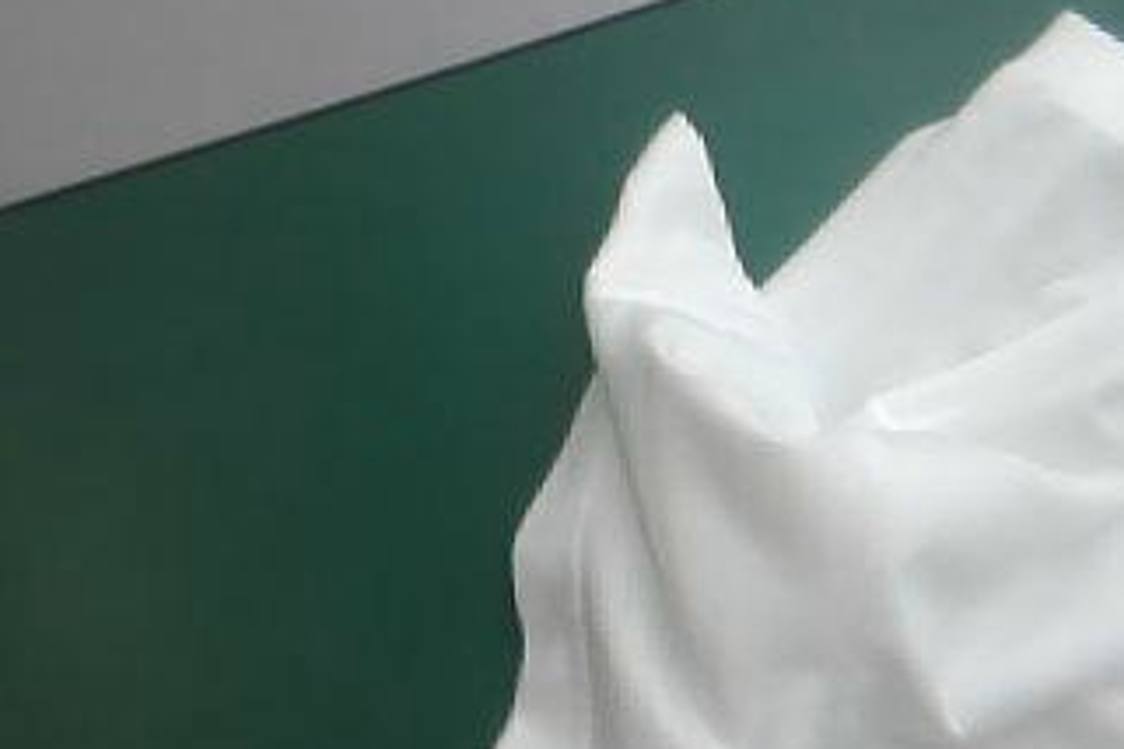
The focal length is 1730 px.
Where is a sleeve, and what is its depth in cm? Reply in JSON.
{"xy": [670, 561], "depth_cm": 39.6}
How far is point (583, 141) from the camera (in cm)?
45.4
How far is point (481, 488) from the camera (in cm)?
42.2
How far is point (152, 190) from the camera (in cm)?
46.9
